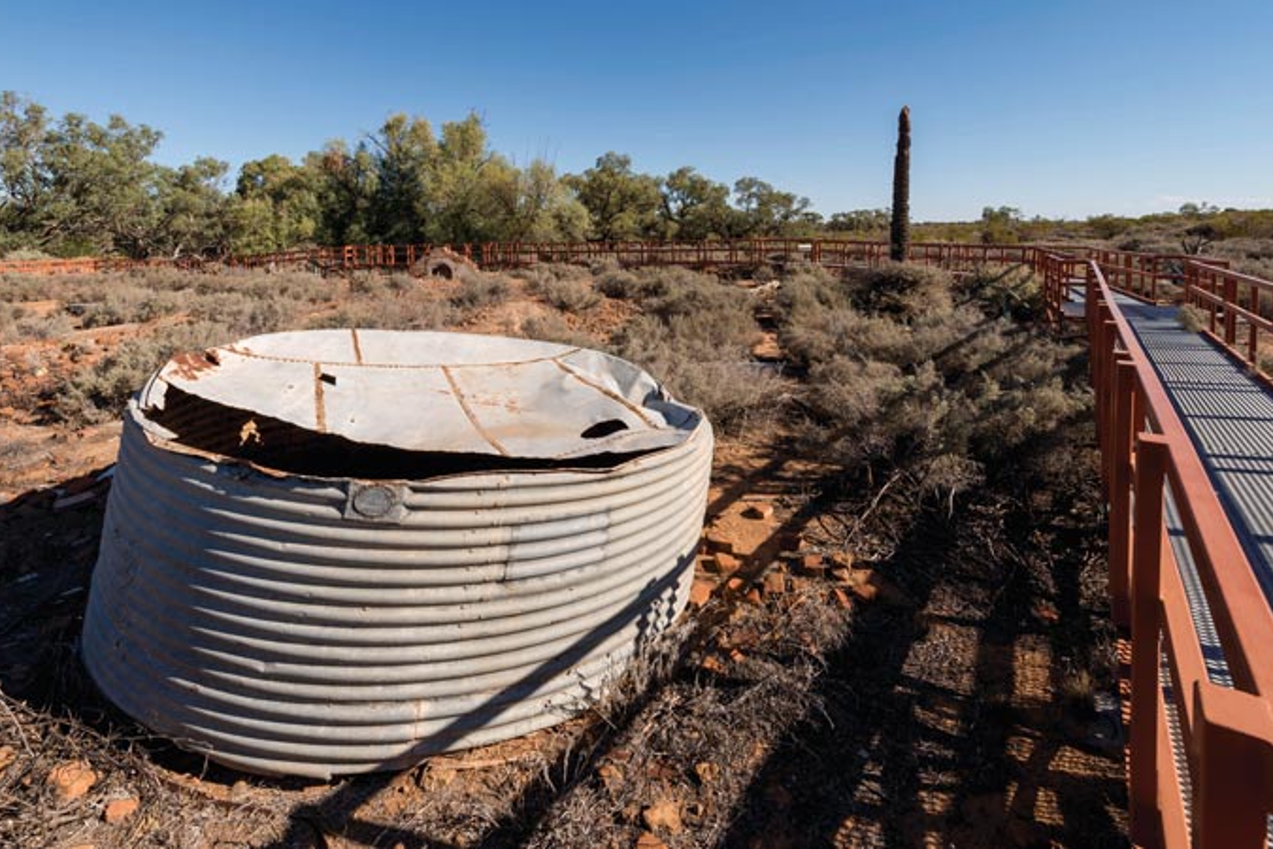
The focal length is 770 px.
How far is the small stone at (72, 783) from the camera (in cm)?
323.2
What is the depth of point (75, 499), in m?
6.29
